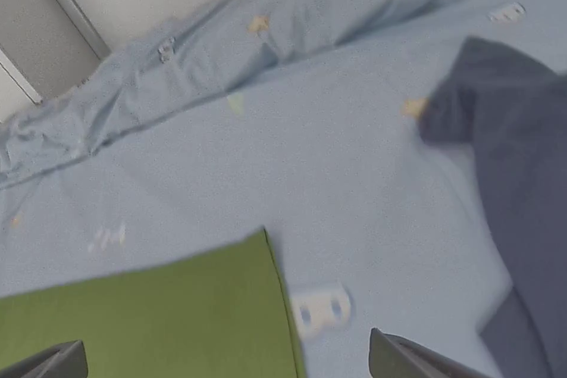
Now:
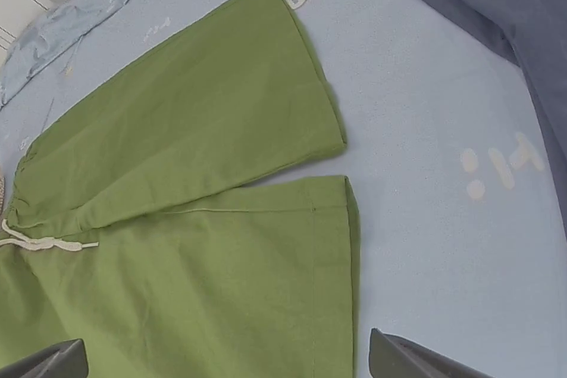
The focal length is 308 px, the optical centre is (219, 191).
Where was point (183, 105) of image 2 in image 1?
out of view
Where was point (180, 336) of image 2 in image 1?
out of view
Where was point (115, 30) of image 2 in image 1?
[70, 195]
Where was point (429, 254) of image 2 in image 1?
out of view
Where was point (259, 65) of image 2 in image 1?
out of view
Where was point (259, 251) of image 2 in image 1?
out of view
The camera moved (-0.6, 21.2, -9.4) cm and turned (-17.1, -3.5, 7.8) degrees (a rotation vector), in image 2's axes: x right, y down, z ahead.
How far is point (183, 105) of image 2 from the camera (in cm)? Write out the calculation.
Match in image 1: out of view, so can't triangulate
Depth by eye ~ 29.0 cm
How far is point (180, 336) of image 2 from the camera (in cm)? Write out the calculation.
Match in image 1: out of view, so can't triangulate
Depth by eye ~ 19.7 cm
